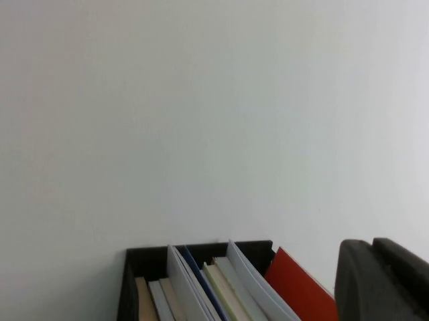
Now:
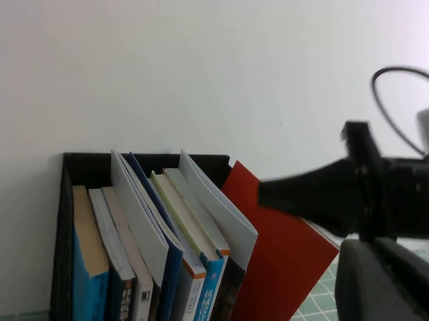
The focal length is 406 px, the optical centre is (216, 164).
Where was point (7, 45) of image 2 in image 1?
[84, 164]
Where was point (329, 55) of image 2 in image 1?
[361, 146]
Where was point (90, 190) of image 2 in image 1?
[149, 283]
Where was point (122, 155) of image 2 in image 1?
[177, 249]
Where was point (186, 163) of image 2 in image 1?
[234, 253]
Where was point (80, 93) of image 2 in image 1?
[142, 197]
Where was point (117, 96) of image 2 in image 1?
[173, 197]
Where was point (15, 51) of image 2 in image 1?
[90, 168]
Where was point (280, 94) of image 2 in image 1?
[317, 183]
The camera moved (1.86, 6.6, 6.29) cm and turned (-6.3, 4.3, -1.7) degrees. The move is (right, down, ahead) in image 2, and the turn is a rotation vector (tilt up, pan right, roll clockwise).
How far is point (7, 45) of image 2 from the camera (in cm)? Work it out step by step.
Same point in image 1: (84, 164)
Lens distortion: small
Without the rotation = (84, 164) rotated by (6.3, -4.3, 1.7) degrees = (49, 114)
Parallax in y = 114 - 45 = 69 px
Pixels from centre = 114 - 164 = -50 px
Depth = (focal length * move down - pixels from centre * move ahead) / parallax = (406 * 6.6 - (-50) * 6.29) / 69 = (2679.6 - (-314.5)) / 69 = 2994.1 / 69 = 43.4 cm
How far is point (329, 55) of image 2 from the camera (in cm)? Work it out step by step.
Same point in image 1: (361, 146)
Lens distortion: small
Without the rotation = (361, 146) rotated by (6.3, -4.3, 1.7) degrees = (330, 106)
Parallax in y = 106 - 55 = 51 px
Pixels from centre = 106 - 164 = -58 px
Depth = (focal length * move down - pixels from centre * move ahead) / parallax = (406 * 6.6 - (-58) * 6.29) / 51 = (2679.6 - (-364.82)) / 51 = 3044.42 / 51 = 59.7 cm
